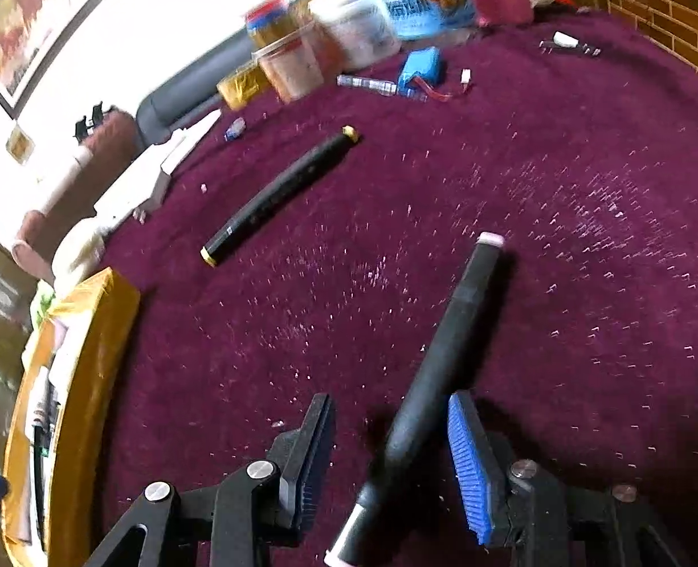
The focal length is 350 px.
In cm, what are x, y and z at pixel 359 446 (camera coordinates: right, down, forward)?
(0.3, 6.4, 12.8)

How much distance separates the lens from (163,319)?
245 mm

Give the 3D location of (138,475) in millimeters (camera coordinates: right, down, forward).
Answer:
(-141, 118, 172)

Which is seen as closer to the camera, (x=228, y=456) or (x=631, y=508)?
(x=631, y=508)

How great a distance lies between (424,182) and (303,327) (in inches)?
4.29

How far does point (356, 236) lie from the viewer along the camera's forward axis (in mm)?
197

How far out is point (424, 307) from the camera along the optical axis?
15.1 cm

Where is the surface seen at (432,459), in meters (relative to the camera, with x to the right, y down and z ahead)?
(0.030, 0.064, 0.113)

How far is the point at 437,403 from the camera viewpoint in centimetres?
11.5

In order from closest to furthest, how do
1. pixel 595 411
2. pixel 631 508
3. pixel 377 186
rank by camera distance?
1. pixel 631 508
2. pixel 595 411
3. pixel 377 186

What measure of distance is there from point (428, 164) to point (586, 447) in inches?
7.00

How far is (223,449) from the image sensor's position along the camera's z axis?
155 mm

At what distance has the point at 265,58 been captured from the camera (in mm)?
339

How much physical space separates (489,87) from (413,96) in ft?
0.217

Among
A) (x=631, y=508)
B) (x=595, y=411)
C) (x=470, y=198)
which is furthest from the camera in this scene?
(x=470, y=198)

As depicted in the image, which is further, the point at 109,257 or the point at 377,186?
the point at 109,257

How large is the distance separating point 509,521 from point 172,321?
0.247 m

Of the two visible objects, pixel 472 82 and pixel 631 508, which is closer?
pixel 631 508

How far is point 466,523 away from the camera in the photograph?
9.4cm

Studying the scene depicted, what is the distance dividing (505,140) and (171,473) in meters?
0.284

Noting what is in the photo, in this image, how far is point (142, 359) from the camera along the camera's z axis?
0.759ft

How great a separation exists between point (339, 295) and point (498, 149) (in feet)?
0.428

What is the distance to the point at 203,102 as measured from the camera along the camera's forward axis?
1.325m
